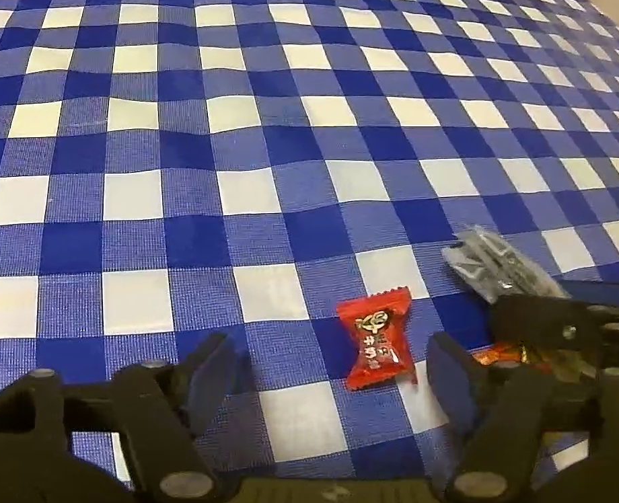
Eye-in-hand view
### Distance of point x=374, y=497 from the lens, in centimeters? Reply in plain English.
The distance from the camera to point x=374, y=497 is 6.0 centimeters.

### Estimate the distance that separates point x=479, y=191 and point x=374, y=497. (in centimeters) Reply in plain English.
In the real scene, point x=479, y=191 and point x=374, y=497 are separated by 23.2 centimeters, point to point.

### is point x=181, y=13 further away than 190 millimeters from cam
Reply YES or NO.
YES

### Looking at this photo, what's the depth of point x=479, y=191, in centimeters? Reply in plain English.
From where the picture was taken, point x=479, y=191 is about 26.6 centimeters away.

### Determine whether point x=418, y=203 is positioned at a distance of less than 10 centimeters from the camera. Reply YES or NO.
NO

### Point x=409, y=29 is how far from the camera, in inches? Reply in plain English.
Point x=409, y=29 has a depth from the camera of 14.2 inches.

